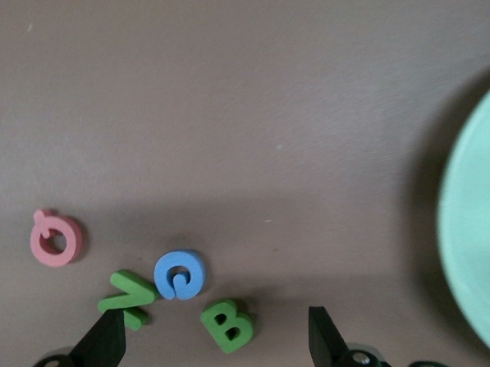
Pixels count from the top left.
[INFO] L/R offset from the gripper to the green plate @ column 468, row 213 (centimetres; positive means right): +14
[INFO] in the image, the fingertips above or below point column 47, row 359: above
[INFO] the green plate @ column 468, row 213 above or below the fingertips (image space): above
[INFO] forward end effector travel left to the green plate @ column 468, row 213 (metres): 0.02
